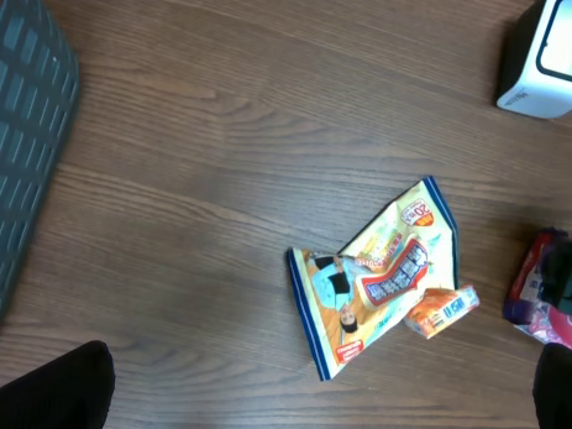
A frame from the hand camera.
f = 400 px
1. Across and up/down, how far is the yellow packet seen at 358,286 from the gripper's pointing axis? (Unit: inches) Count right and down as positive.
[+1.7, +6.7]
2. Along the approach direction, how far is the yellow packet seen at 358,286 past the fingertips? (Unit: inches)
10.9
